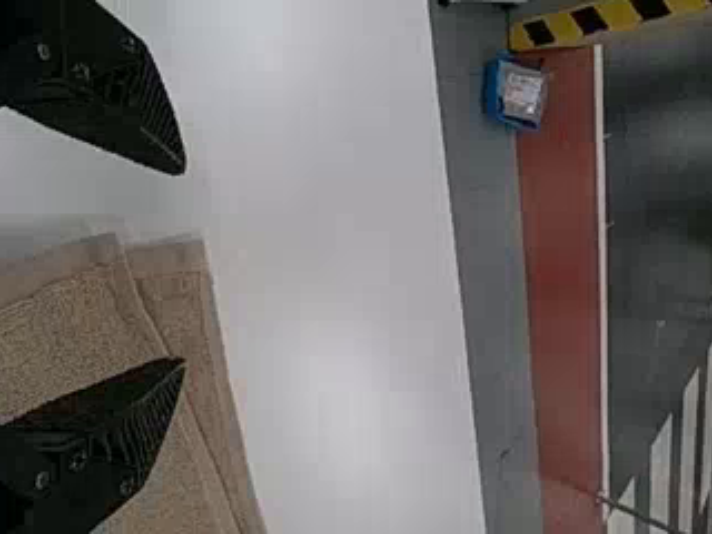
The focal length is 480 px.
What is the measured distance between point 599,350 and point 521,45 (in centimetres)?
193.2

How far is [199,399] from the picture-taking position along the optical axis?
25.9 cm

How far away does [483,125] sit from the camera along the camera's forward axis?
6.099ft

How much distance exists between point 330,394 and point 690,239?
486.4 cm

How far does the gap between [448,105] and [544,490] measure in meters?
2.086

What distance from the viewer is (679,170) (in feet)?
12.372

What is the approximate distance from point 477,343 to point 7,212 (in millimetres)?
1916

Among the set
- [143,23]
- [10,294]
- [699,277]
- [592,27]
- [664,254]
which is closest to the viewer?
[10,294]

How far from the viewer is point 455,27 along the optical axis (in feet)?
5.507

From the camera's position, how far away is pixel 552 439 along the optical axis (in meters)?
2.575

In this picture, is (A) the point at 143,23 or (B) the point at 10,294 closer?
(B) the point at 10,294

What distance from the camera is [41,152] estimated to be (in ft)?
0.696

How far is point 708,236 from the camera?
4.638 meters

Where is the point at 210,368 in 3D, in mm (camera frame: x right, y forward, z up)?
(-78, 260, -54)

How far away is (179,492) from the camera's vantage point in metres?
0.257

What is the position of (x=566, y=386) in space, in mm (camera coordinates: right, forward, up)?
(1160, 2633, -657)

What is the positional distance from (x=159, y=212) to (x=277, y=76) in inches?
4.26

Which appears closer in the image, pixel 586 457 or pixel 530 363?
pixel 530 363

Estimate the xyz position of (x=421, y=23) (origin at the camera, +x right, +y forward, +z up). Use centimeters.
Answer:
(5.0, 36.5, 18.6)

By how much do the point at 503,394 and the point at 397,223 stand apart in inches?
78.79

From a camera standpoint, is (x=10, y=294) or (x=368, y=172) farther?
(x=368, y=172)

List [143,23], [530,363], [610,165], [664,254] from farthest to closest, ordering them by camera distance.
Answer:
1. [664,254]
2. [610,165]
3. [530,363]
4. [143,23]

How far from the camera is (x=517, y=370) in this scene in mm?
2233
